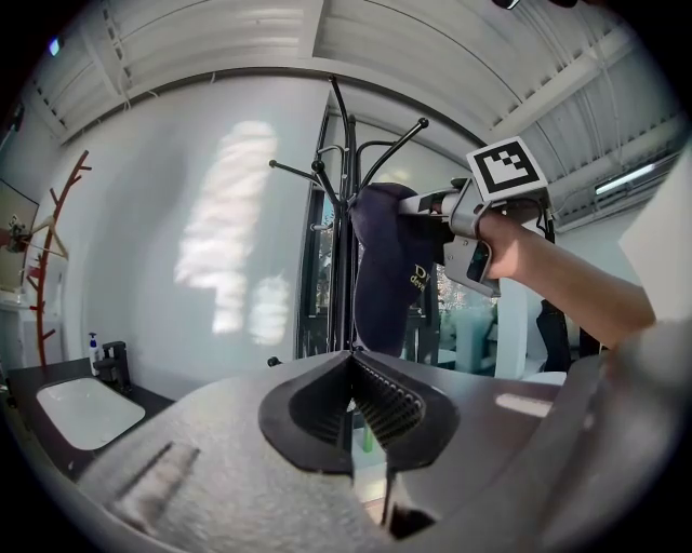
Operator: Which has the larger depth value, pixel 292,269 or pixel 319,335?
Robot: Pixel 319,335
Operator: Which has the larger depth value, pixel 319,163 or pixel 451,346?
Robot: Pixel 451,346
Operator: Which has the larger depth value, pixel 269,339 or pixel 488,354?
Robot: Pixel 488,354
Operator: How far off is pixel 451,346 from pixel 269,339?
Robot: 60.6 inches
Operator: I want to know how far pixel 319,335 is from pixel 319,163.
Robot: 28.2 inches
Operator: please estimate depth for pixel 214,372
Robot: 15.3 inches
